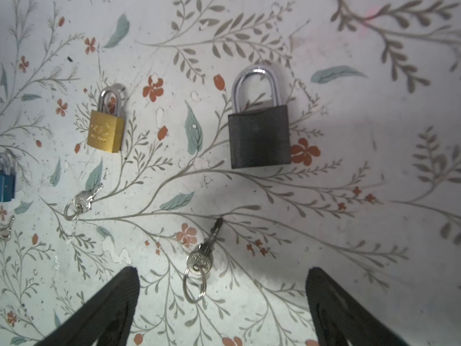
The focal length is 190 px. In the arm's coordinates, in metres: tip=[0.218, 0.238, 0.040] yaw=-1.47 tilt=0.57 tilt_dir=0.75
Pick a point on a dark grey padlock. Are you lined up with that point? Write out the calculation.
Dark grey padlock: at (259, 136)
Going straight down, the gripper lands at: (236, 254)
Gap right in the picture ≈ 0.016 m
Gap up in the picture ≈ 0.066 m
Picture right, in the arm's axes = (cos(yaw), sin(yaw)) = (cos(-1.47), sin(-1.47)) = (0.101, -0.995)
Picture up, in the arm's axes = (-sin(yaw), cos(yaw)) = (0.995, 0.101)
Move = gap right × picture right + gap up × picture up = 0.016 × (0.101, -0.995) + 0.066 × (0.995, 0.101) = (0.067, -0.009) m
New position = tip + move = (0.218, 0.238) + (0.067, -0.009) = (0.285, 0.229) m
Distance to move = √(0.067² + (-0.009)²) = 0.068 m
Lined up (within 0.02 m)? 0.068 ≥ 0.02, so no
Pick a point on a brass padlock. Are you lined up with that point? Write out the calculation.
Brass padlock: at (106, 132)
Going straight down, the gripper lands at: (236, 254)
Gap right in the picture ≈ -0.090 m
Gap up in the picture ≈ 0.073 m
Picture right, in the arm's axes = (cos(yaw), sin(yaw)) = (cos(-1.47), sin(-1.47)) = (0.101, -0.995)
Picture up, in the arm's axes = (-sin(yaw), cos(yaw)) = (0.995, 0.101)
Move = gap right × picture right + gap up × picture up = -0.090 × (0.101, -0.995) + 0.073 × (0.995, 0.101) = (0.064, 0.097) m
New position = tip + move = (0.218, 0.238) + (0.064, 0.097) = (0.282, 0.335) m
Distance to move = √(0.064² + 0.097²) = 0.116 m
Lined up (within 0.02 m)? 0.116 ≥ 0.02, so no
